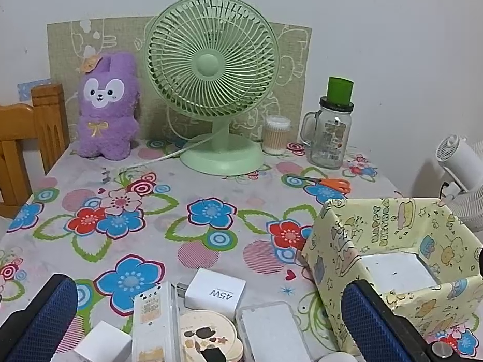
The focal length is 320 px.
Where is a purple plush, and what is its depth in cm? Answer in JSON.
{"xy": [107, 91], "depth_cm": 59.7}
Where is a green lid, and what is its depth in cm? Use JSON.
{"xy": [340, 89], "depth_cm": 56.4}
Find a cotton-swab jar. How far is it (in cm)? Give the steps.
Pixel: (277, 126)
Edges: (274, 154), (278, 115)
Span in pixels = sqrt((278 - 274)^2 + (154 - 115)^2) = 39 px
Actual span ≈ 8.6 cm
Depth = focal length * actual span / span in pixels = 320 * 8.6 / 39 = 70.6 cm
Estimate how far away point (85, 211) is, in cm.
47.8
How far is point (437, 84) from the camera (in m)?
0.70
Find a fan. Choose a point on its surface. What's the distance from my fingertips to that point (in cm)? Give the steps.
Where the fingertips would meet: at (206, 269), depth ≈ 13.1 cm
Fan: at (210, 52), depth ≈ 44.4 cm
Ahead = object depth - fingertip depth = 44.4 - 13.1 = 31.3 cm
Right of the fingertips ≈ 0.5 cm
Down from the fingertips ≈ -23.3 cm
Total distance = sqrt(ahead^2 + right^2 + down^2) = sqrt(31.3^2 + 0.5^2 + (-23.3)^2) = 39.0 cm
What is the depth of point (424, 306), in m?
0.22
